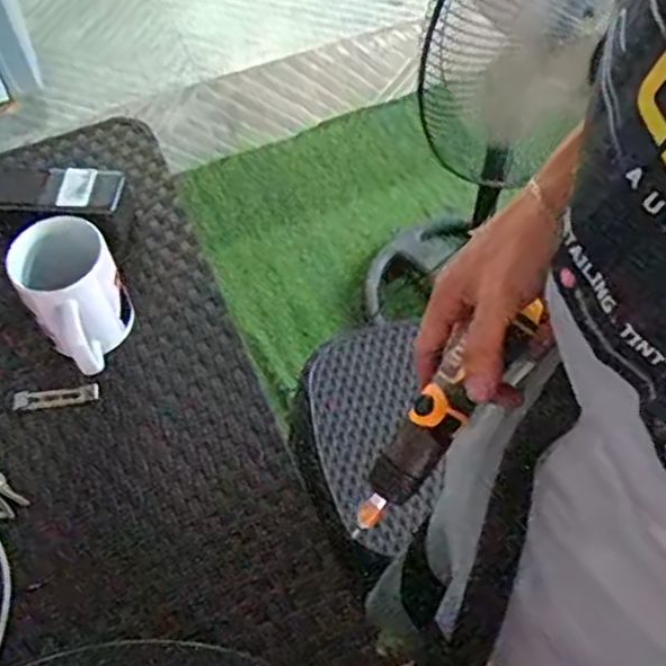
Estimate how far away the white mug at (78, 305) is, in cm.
61.9
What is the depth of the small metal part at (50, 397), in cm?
62.8
